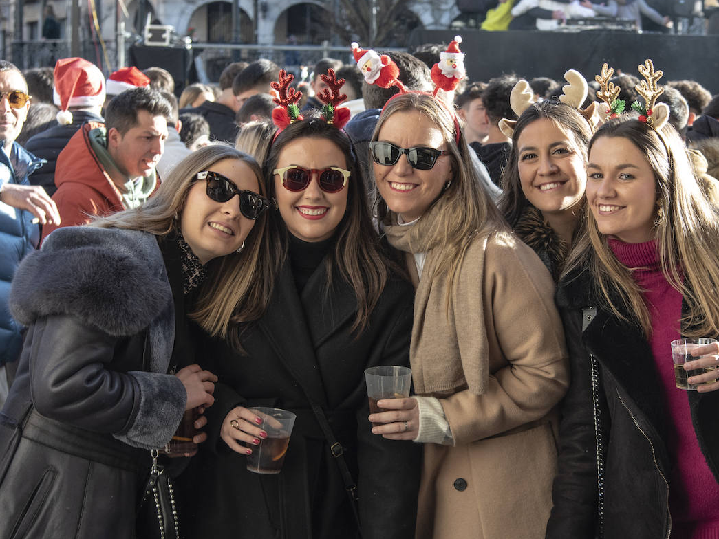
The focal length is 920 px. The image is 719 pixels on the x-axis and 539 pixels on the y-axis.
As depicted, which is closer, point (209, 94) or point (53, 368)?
point (53, 368)

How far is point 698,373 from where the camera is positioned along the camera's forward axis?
2.36m

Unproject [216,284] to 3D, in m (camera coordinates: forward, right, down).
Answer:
(2.88, -0.44, 0.05)

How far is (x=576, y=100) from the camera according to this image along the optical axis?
11.1 feet

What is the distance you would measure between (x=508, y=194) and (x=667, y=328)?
0.84 m

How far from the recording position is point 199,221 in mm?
2771

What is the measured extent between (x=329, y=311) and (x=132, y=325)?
0.61m

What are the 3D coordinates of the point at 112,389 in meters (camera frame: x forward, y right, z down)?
(2.45, -0.65, 0.32)

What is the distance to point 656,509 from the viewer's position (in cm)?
252

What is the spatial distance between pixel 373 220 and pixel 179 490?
43.5 inches

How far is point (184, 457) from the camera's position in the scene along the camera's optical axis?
2.74 meters

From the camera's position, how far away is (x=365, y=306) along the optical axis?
279cm

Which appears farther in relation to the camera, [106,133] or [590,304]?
[106,133]

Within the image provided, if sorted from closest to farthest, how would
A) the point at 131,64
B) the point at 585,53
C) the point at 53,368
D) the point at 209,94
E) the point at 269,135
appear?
the point at 53,368, the point at 269,135, the point at 209,94, the point at 585,53, the point at 131,64

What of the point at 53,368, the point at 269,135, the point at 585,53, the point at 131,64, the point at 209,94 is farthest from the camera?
the point at 131,64

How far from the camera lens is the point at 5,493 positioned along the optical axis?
2534 millimetres

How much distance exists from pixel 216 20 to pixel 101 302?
138 ft

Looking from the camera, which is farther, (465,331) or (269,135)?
(269,135)

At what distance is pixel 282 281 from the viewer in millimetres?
2857

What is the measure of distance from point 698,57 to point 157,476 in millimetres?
12730

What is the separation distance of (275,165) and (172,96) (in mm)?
3397

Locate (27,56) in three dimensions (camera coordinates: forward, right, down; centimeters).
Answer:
(2153, -758, -489)

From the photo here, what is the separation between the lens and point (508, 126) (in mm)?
3625
